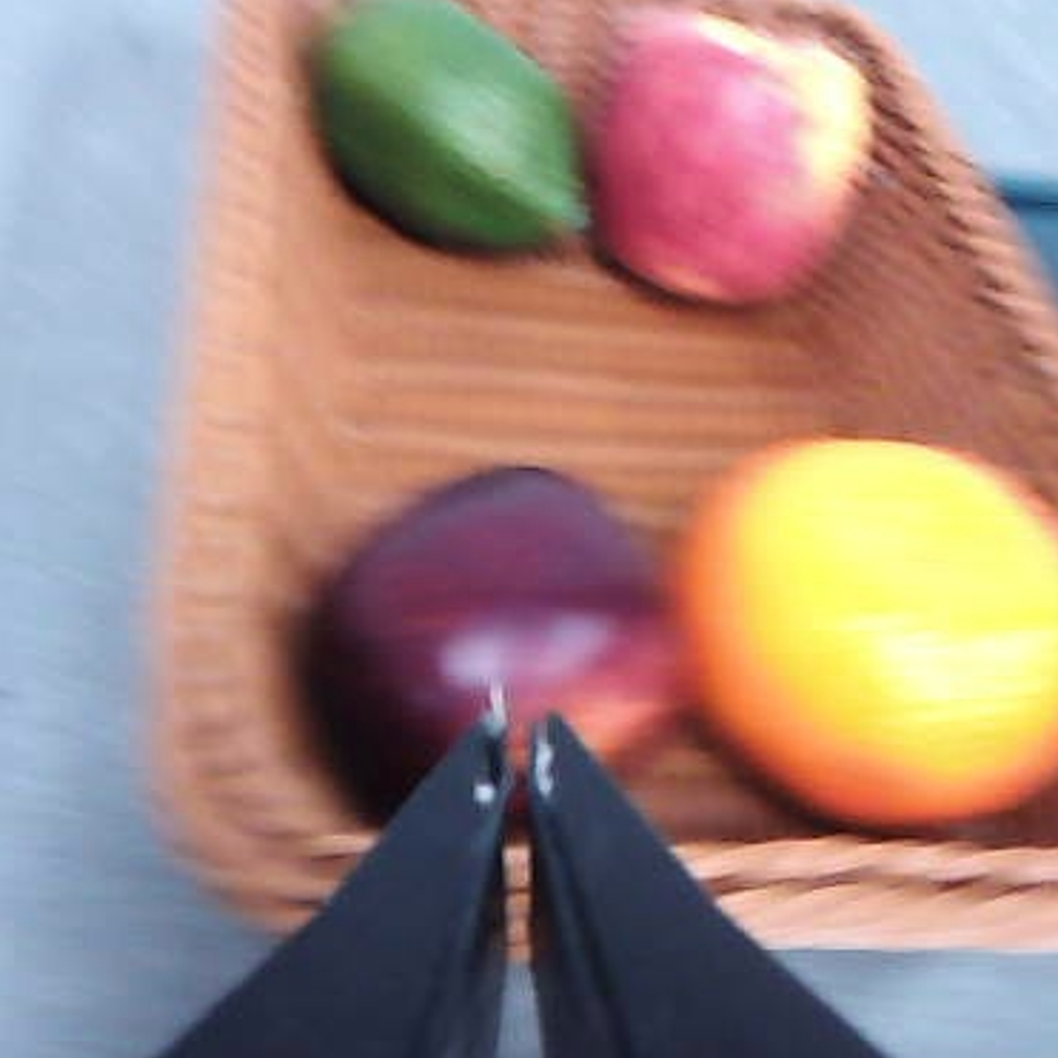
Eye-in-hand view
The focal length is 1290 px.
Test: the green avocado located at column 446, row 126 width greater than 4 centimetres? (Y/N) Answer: Y
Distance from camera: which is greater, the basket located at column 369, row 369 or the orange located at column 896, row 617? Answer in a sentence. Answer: In terms of distance to the camera, between the basket located at column 369, row 369 and the orange located at column 896, row 617 the larger belongs to the basket.
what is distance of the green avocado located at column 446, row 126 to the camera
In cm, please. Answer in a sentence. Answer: In camera coordinates, the green avocado located at column 446, row 126 has a depth of 33 centimetres.
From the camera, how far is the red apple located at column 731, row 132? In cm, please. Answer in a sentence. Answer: In this image, the depth of the red apple located at column 731, row 132 is roughly 32 centimetres.
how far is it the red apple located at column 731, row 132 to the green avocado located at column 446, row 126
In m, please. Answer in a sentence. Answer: The direct distance between the red apple located at column 731, row 132 and the green avocado located at column 446, row 126 works out to 0.07 metres.
